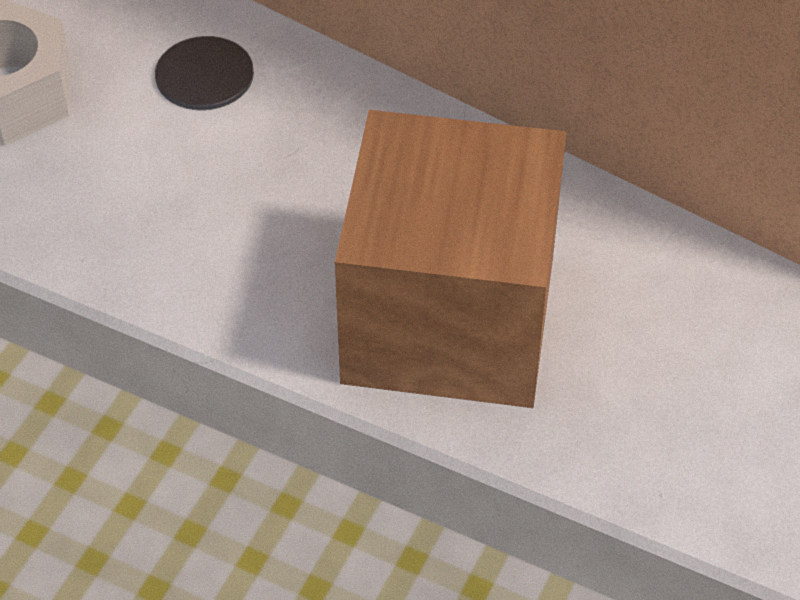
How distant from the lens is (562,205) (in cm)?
45.4

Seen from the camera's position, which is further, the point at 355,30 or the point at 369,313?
the point at 355,30

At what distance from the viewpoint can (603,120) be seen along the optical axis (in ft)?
1.470

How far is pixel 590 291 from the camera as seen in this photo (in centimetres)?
43.7

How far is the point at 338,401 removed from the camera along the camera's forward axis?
0.417 metres

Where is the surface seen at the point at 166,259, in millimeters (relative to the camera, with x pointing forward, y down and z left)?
(443, -10, 57)

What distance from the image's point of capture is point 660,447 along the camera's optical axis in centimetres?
41.0

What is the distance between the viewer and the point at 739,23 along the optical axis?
40.0cm

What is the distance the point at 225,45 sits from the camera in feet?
1.592

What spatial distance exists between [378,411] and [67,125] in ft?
0.395

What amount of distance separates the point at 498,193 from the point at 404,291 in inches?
1.20

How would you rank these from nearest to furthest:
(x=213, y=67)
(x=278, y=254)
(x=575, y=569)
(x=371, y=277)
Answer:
(x=371, y=277)
(x=575, y=569)
(x=278, y=254)
(x=213, y=67)

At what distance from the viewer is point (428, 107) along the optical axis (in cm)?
47.4

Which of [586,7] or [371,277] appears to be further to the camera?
[586,7]

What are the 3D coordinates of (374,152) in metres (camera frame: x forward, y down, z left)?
(0.404, -0.033, 0.006)

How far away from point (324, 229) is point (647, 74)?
87 mm

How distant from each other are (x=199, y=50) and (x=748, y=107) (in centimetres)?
15.1

